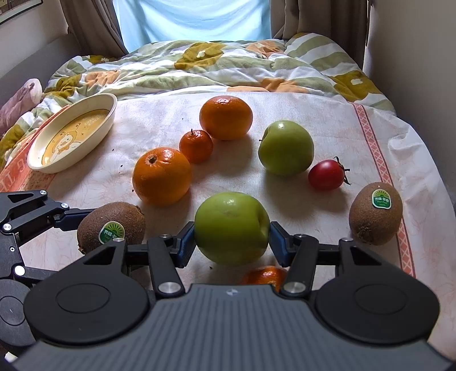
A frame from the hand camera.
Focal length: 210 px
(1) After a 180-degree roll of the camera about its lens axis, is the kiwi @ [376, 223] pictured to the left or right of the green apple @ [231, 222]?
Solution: left
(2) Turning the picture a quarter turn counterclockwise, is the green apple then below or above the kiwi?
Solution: below
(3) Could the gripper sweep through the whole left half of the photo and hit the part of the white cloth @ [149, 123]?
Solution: yes
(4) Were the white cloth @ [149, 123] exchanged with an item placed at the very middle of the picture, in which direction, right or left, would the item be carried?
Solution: left
